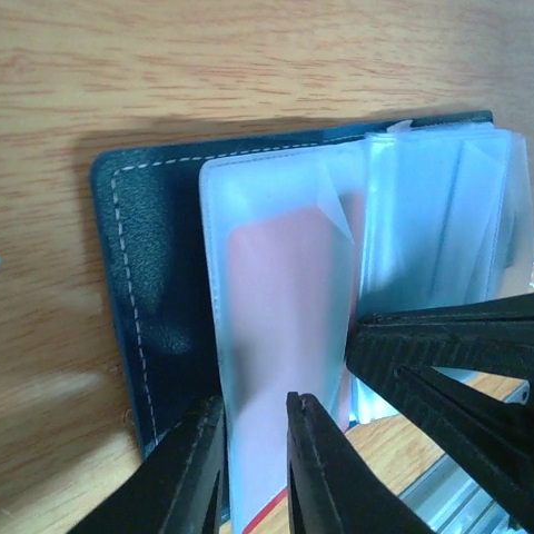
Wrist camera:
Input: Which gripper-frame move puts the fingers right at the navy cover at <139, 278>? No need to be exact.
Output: left 2 cm, up 3 cm, forward 1 cm
